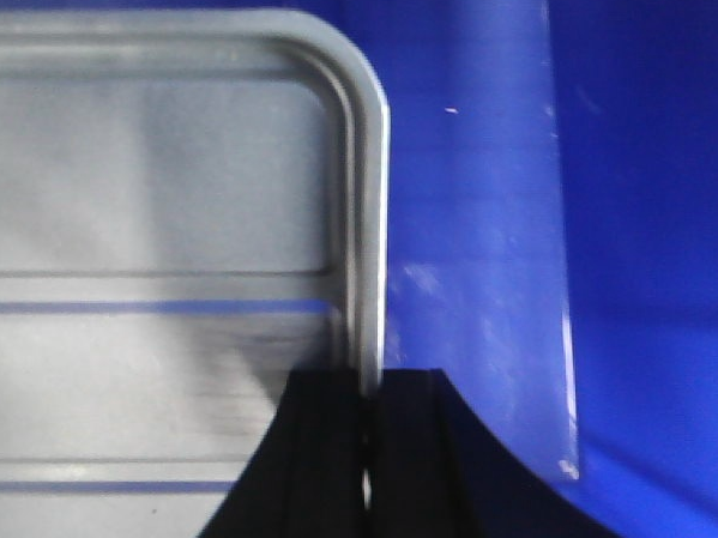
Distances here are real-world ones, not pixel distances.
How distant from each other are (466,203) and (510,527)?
230 mm

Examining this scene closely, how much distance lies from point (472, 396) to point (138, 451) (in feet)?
0.572

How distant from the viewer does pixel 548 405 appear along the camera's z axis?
278 millimetres

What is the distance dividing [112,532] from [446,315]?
6.90 inches

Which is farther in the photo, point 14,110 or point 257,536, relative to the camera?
point 14,110

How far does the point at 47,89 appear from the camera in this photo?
114 mm

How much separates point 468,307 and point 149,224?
0.189 metres

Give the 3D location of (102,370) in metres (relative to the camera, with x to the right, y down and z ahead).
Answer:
(-0.057, 0.023, 0.134)

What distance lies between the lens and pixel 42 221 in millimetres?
122

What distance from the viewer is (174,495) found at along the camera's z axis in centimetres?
13.9

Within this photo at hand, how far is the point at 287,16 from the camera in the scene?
0.100 metres

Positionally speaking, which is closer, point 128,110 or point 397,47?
point 128,110

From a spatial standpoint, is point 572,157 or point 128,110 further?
point 572,157

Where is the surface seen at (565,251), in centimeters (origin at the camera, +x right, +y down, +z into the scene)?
(9.9, -0.9, 28.6)

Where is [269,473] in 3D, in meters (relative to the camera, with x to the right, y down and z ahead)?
(-0.012, 0.027, 0.081)

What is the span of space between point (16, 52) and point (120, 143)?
2.4cm

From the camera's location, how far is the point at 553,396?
0.913 ft

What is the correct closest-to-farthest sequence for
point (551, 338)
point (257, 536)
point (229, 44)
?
point (257, 536), point (229, 44), point (551, 338)

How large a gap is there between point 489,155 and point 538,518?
239mm

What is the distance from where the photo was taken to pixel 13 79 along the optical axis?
11.3 cm

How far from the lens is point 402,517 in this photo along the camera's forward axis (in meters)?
0.076

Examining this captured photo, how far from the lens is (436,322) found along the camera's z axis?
11.01 inches

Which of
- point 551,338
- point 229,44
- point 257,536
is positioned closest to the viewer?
point 257,536
